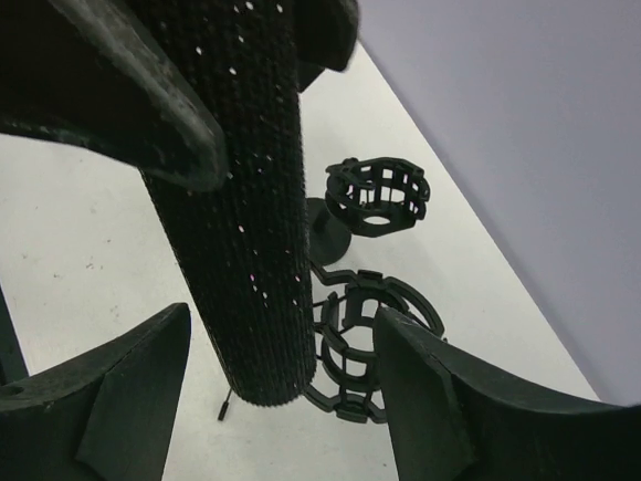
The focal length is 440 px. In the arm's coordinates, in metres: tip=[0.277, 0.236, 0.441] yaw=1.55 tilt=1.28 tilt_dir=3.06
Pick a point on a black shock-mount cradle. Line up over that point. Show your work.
Black shock-mount cradle: pixel (354, 406)
Spot straight below the gripper: (280, 316)
Gap right in the picture ≈ 0.056 m
Gap up in the picture ≈ -0.021 m
Picture right, in the arm's axes = (cos(yaw), sin(yaw)) = (cos(1.55), sin(1.55)) = (0.021, 1.000)
Picture up, in the arm's axes = (-sin(yaw), cos(yaw)) = (-1.000, 0.021)
Move = gap right * picture right + gap up * picture up = 0.056 * (0.021, 1.000) + (-0.021) * (-1.000, 0.021) = (0.022, 0.056) m
Target = tip + move = (0.277, 0.236) + (0.022, 0.056) = (0.299, 0.292) m
Length of the move = sqrt(0.022^2 + 0.056^2) = 0.060 m
Lined up already (within 0.02 m)? 0.060 >= 0.02, so no
